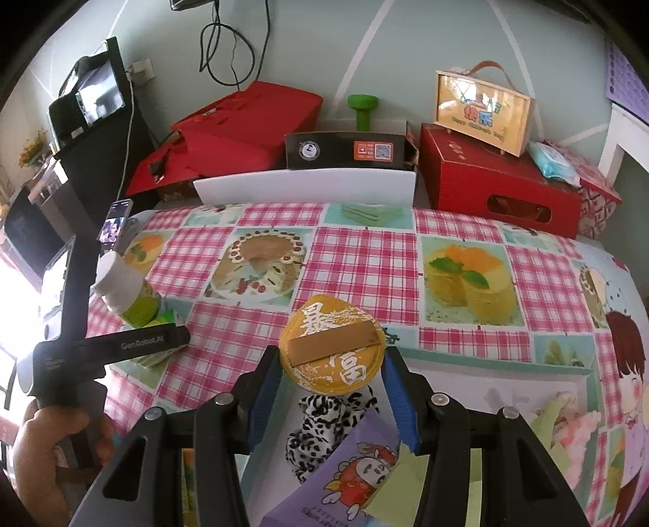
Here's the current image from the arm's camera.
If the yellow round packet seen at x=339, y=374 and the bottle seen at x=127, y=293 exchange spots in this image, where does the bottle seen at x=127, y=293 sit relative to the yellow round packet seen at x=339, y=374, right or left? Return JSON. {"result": "right"}
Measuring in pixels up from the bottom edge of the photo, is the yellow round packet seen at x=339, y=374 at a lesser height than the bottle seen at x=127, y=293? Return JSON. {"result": "yes"}
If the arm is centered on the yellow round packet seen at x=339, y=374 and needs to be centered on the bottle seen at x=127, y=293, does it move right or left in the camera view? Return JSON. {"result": "left"}
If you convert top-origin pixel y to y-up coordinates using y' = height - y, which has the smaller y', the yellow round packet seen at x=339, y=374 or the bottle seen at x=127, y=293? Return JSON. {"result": "the yellow round packet"}
